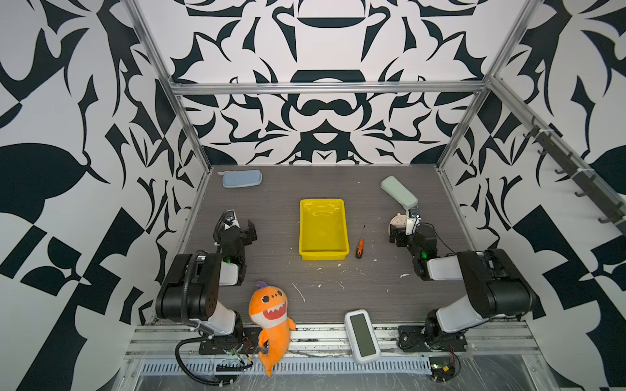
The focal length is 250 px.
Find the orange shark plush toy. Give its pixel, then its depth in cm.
(268, 305), 74.2 cm
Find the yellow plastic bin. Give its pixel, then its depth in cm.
(323, 235), 99.2 cm
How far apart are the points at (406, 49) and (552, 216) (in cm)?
69.2
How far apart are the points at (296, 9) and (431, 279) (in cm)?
90.2
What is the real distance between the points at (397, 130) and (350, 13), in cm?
52.8
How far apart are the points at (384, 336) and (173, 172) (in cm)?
97.7
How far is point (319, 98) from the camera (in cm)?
101.9
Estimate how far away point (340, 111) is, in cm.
105.7
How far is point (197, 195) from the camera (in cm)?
119.2
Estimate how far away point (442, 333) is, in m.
0.645
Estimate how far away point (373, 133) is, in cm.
115.0
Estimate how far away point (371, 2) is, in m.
0.761
